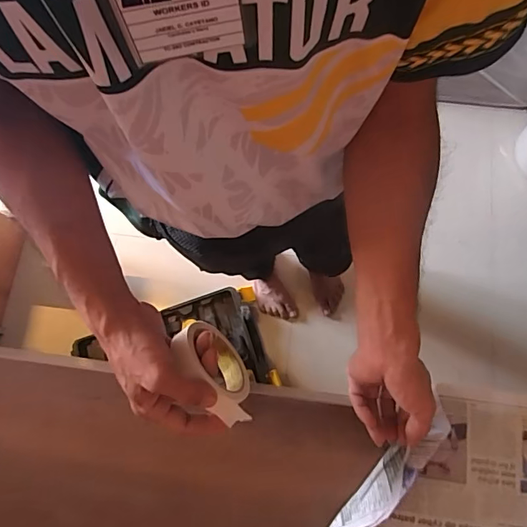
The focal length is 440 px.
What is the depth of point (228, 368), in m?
0.461
